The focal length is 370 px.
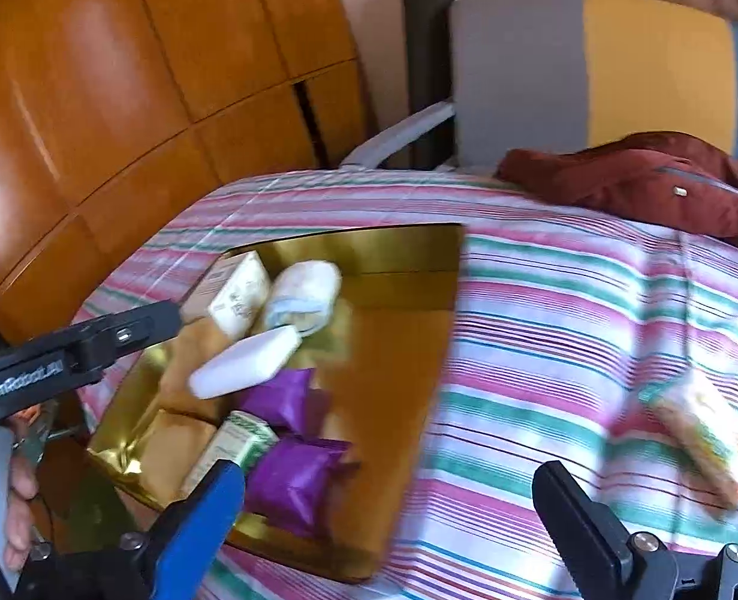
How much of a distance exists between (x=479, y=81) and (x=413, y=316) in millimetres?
853

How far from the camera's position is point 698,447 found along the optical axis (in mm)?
139

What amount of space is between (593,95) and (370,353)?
2.783 feet

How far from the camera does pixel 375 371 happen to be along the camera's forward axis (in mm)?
275

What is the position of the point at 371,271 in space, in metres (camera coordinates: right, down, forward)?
(0.003, -0.028, 0.368)

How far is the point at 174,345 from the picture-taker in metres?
0.277

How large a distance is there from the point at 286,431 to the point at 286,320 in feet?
0.326

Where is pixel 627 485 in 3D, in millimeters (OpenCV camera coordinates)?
(151, 103, 156)

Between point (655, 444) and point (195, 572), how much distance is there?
0.804ft

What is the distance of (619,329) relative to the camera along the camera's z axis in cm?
24.4

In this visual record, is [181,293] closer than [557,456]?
No

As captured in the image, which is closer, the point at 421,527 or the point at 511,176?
the point at 421,527

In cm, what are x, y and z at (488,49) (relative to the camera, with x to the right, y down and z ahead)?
(29.6, -67.9, 77.6)

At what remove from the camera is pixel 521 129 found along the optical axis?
840mm

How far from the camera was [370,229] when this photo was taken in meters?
0.338

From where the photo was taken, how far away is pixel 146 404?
29.3 centimetres

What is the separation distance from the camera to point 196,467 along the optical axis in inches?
8.19

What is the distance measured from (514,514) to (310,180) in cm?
60.7

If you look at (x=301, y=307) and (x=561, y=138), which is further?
(x=561, y=138)

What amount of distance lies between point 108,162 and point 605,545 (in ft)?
3.304

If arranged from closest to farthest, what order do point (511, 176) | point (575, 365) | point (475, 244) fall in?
1. point (575, 365)
2. point (475, 244)
3. point (511, 176)

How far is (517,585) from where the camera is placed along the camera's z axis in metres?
0.137

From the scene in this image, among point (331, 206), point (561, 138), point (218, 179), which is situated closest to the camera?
point (331, 206)
